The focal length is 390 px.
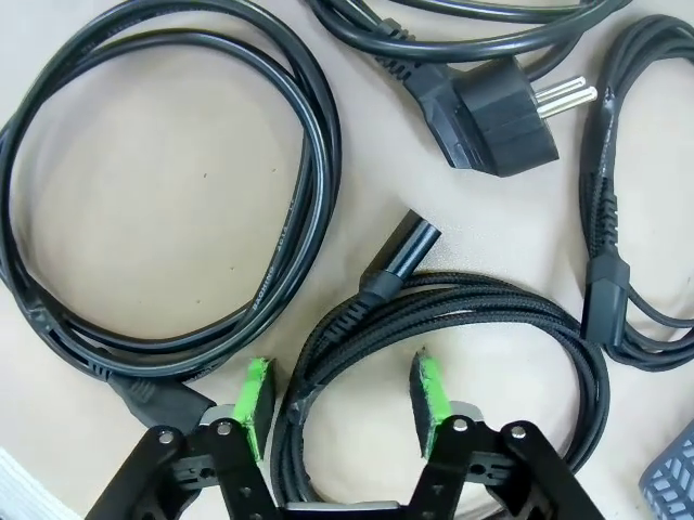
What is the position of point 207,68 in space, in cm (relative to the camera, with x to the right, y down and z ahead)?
(-5.0, -7.3, 12.3)

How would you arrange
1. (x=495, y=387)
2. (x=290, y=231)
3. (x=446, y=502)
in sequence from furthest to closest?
(x=495, y=387)
(x=290, y=231)
(x=446, y=502)

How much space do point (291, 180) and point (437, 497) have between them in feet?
0.360

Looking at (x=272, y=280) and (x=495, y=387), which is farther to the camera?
(x=495, y=387)

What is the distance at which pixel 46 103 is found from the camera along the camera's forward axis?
0.121 m

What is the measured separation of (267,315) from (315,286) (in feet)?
0.071

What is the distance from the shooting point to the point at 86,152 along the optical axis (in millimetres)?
129

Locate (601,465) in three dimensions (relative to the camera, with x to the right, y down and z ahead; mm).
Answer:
(158, 121, 184)

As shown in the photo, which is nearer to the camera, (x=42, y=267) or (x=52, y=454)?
(x=42, y=267)

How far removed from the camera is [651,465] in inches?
7.44

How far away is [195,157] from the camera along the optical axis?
0.434 feet

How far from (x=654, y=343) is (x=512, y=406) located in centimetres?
8.3

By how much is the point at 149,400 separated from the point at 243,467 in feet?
0.233

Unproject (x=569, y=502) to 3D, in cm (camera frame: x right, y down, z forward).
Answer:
(4.8, 5.0, 6.4)

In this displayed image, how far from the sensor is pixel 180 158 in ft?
0.433

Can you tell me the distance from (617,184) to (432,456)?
0.136 meters

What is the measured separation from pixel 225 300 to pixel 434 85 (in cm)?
10.8

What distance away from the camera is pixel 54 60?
0.095m

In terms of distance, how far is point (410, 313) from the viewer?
0.466 feet

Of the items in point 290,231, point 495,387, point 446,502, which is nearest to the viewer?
point 446,502

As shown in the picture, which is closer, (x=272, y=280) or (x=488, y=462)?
(x=488, y=462)

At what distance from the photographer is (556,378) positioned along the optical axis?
16.3 cm

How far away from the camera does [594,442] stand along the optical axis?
0.537 feet
